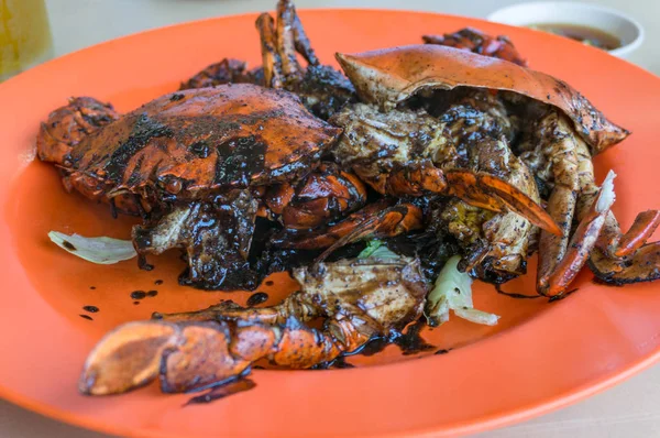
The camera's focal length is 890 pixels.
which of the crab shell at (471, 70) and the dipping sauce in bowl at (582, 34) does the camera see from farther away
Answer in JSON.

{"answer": "dipping sauce in bowl"}

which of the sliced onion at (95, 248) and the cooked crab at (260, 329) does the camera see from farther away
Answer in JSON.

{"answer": "sliced onion"}

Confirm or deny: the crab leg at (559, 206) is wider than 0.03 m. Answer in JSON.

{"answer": false}

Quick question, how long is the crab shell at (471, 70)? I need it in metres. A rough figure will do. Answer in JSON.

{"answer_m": 0.13}

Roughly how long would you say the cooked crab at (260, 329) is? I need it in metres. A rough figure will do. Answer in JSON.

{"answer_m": 0.13}

